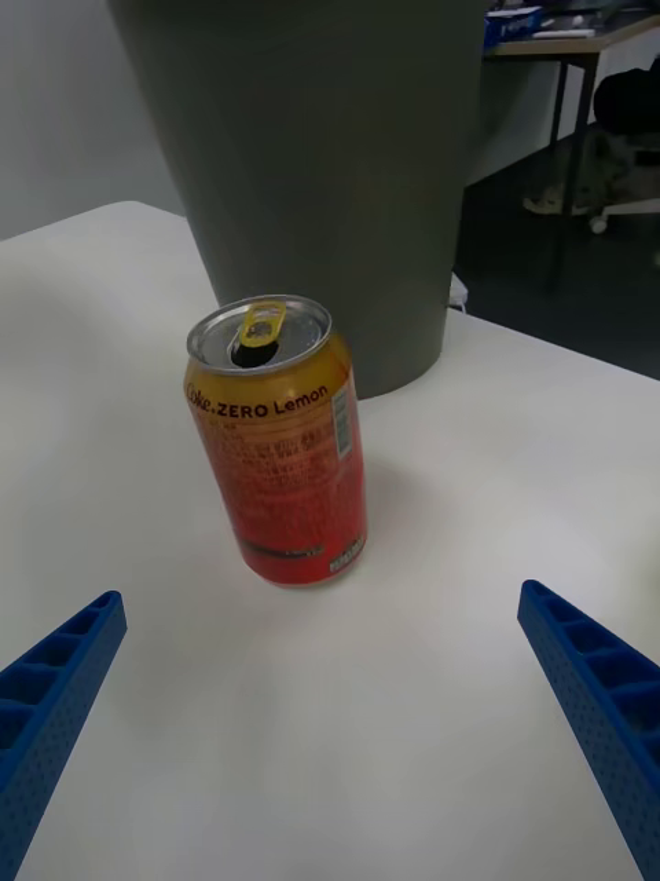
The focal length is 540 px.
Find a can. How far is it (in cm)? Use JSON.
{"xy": [279, 441], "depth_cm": 19.5}
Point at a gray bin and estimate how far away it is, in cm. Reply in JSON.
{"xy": [332, 167], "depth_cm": 26.5}
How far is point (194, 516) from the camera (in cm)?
31.1
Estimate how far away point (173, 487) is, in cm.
33.1
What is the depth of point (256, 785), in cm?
20.1
